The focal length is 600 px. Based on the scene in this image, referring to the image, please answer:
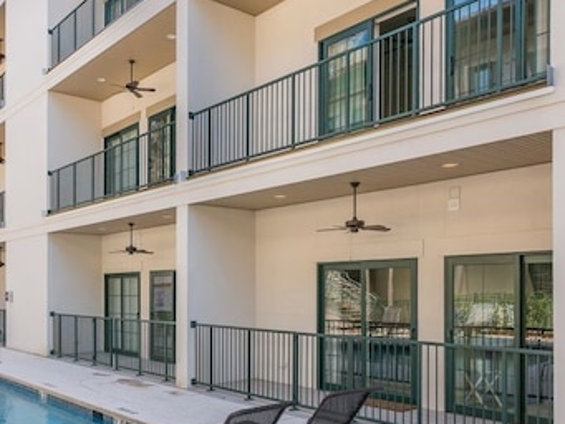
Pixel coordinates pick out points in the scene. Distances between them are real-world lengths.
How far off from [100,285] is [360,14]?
8.53 m

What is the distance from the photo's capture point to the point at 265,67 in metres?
10.3

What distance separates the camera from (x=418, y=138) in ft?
21.9

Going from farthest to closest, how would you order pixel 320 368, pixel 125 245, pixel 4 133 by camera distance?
pixel 4 133, pixel 125 245, pixel 320 368

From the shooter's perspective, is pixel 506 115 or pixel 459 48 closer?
pixel 506 115

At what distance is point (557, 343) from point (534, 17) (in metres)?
3.64

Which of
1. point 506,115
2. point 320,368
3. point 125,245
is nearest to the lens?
point 506,115

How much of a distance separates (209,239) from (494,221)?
13.8 ft

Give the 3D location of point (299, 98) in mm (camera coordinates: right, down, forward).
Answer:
(221, -1702, 9367)

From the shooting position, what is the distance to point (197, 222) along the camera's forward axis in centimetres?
951

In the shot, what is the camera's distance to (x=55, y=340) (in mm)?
12694

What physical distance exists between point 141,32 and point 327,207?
15.0 ft

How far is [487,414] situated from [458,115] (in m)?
3.65

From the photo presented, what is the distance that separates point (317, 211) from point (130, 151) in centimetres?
567

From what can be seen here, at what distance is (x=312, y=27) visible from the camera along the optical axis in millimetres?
9565

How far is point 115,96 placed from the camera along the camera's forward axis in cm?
1370

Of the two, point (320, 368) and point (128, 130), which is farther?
point (128, 130)

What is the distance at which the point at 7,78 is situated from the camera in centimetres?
1513

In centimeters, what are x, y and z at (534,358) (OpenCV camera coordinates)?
(283, 168, 726)

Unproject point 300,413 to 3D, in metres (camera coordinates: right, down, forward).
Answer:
(0.22, 2.51, 7.51)

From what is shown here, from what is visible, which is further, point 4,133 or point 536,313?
point 4,133

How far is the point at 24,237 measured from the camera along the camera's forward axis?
1388cm

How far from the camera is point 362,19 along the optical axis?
902cm
